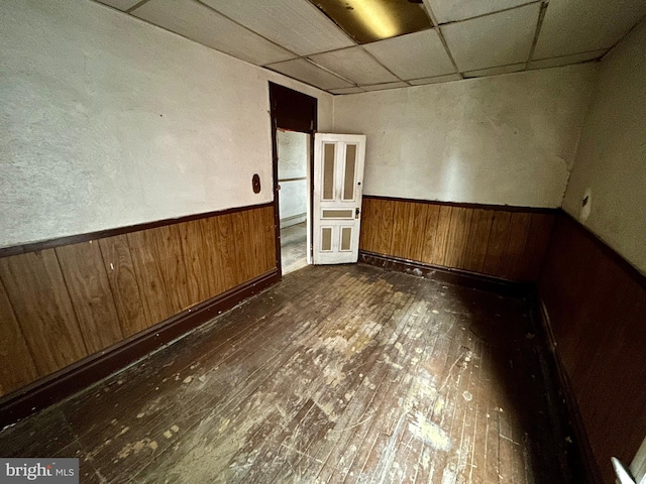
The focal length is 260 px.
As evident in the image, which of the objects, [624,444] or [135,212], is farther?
[135,212]

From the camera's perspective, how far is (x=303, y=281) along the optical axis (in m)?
3.56

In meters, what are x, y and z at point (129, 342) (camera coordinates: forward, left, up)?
(2.08, 1.56, -0.81)

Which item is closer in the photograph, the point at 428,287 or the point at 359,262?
the point at 428,287

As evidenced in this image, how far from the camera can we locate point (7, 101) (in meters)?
1.39

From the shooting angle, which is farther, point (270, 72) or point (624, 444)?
point (270, 72)

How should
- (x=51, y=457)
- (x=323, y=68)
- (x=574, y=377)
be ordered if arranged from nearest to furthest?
1. (x=51, y=457)
2. (x=574, y=377)
3. (x=323, y=68)

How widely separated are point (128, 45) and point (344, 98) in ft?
9.37

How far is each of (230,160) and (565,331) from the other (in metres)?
3.24

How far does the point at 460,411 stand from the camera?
67.0 inches

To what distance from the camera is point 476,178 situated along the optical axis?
323cm

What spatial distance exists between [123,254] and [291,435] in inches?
69.5

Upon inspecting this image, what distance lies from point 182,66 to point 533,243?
4.01 m

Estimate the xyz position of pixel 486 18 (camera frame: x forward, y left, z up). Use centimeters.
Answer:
(172, -109, 149)

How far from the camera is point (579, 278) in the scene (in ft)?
6.21

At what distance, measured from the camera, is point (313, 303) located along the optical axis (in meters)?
3.01

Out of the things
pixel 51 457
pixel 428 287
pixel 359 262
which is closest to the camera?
pixel 51 457

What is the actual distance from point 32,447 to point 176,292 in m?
1.19

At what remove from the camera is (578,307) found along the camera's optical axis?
1.82 metres

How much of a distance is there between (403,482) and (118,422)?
67.8 inches

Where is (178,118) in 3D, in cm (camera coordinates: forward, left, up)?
(215, 121, 103)

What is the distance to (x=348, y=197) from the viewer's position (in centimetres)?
390

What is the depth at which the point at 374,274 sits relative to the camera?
12.6 feet
